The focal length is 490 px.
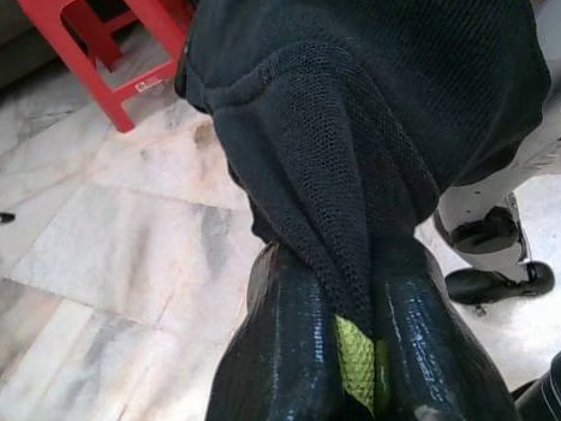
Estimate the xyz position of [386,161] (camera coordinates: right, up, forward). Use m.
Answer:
(0.019, 0.009, 0.087)

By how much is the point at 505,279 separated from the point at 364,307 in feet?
2.836

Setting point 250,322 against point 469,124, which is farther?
point 469,124

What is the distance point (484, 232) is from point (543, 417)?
0.247m

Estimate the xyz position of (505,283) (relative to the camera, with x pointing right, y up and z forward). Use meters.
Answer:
(0.401, -0.129, 0.839)

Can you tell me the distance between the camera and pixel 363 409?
6.2 cm

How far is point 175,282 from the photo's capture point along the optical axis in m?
1.124

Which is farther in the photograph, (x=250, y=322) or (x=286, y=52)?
(x=286, y=52)

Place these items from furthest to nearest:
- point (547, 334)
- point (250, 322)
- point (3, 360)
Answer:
1. point (3, 360)
2. point (547, 334)
3. point (250, 322)

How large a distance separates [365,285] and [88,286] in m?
1.247

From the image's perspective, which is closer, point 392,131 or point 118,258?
point 392,131

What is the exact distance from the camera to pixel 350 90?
8.5cm

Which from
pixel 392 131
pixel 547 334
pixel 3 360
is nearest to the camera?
pixel 392 131

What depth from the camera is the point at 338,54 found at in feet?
0.292

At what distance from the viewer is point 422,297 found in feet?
0.204

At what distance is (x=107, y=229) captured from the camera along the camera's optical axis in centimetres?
126.8

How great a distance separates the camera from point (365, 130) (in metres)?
0.084

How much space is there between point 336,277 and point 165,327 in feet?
3.530

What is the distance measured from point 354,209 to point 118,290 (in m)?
1.180

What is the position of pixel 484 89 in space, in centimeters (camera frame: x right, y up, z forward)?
(4.4, 2.6, 10.2)

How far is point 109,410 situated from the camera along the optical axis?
1033 millimetres

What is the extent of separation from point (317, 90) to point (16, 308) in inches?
54.25

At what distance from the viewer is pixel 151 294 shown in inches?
44.48
